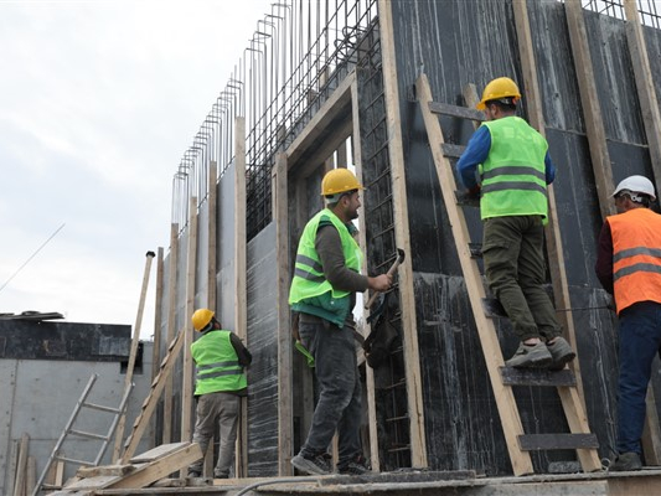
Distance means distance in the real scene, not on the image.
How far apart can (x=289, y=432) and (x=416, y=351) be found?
93.8 inches

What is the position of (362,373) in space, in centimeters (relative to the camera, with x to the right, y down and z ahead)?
(32, 126, 741)

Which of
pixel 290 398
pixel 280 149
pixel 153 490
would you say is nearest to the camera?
pixel 153 490

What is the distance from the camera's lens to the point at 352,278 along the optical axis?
13.0 ft

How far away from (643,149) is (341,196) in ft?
10.2

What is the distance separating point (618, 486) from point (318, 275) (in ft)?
6.27

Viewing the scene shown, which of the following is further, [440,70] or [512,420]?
[440,70]

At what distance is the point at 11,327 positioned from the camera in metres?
11.5

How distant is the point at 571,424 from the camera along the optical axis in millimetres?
3966

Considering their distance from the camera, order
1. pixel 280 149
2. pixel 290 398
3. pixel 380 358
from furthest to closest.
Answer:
pixel 280 149 > pixel 290 398 > pixel 380 358

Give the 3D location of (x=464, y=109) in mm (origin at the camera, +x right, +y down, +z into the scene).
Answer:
(933, -963, 5163)

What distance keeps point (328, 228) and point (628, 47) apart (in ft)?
12.6

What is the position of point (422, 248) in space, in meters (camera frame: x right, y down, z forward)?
(0.63, 0.00, 5.06)

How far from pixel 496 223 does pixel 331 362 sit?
118cm

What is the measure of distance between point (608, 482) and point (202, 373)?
527 cm

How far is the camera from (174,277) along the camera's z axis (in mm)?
10713

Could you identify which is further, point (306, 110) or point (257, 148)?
point (257, 148)

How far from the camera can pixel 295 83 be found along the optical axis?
7.94m

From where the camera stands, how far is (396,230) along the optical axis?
5052mm

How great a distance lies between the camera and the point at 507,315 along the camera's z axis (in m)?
3.97

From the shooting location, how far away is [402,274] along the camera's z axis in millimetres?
4935

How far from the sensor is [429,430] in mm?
4677

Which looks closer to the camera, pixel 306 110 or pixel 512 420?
pixel 512 420
